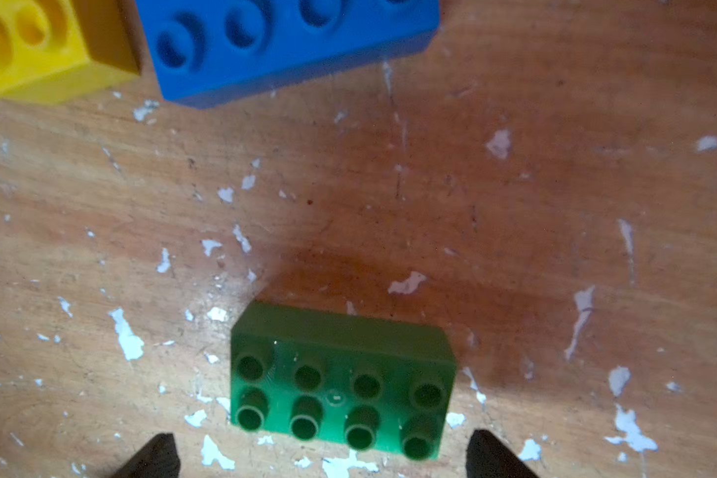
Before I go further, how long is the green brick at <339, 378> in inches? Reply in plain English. Based on the photo, the length of the green brick at <339, 378> is estimated at 2.3in.
